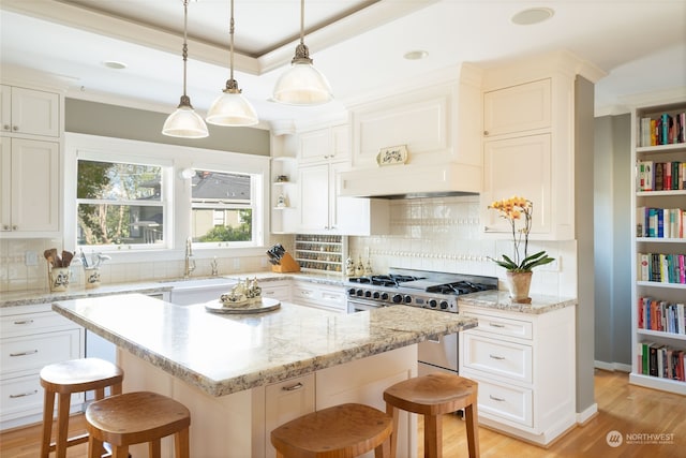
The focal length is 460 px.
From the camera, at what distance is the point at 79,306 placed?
95.9 inches

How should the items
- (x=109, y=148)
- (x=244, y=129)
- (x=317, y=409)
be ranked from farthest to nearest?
(x=244, y=129) → (x=109, y=148) → (x=317, y=409)

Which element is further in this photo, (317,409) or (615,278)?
(615,278)

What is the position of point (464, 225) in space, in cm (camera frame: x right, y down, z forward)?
(106, -3, 398)

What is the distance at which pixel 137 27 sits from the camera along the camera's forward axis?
291cm

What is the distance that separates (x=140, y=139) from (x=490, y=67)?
3.15m

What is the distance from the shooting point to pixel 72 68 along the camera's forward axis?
3.38 m

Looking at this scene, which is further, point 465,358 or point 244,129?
point 244,129

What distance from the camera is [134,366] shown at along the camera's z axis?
2.42m

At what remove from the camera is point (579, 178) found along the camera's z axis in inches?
129

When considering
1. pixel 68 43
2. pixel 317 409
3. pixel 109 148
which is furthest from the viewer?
pixel 109 148

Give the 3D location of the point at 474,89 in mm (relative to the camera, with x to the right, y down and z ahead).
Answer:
(991, -1052, 3439)

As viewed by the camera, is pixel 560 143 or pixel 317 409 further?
pixel 560 143

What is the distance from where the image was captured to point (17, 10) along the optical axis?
249 centimetres

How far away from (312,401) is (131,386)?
127cm

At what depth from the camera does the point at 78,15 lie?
8.84 feet

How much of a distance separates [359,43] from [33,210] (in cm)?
271

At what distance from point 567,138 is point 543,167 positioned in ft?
0.94

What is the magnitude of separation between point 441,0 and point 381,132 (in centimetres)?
158

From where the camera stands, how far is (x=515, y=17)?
254 cm

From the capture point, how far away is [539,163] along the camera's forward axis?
3174 millimetres

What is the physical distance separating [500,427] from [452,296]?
94cm

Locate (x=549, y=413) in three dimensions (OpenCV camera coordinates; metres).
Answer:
(1.37, 1.23, 3.03)
